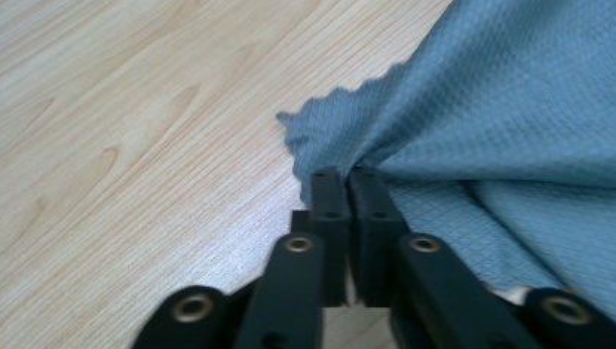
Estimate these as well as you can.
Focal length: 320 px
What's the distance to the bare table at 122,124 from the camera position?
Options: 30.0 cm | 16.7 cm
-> 16.7 cm
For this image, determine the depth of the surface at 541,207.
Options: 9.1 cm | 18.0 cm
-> 9.1 cm
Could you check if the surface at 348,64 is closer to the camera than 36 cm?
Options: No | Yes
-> Yes
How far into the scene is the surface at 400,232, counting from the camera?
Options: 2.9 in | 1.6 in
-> 2.9 in
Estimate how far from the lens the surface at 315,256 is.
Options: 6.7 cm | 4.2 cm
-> 6.7 cm
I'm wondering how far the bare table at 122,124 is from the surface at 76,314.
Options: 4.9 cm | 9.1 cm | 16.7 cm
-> 9.1 cm
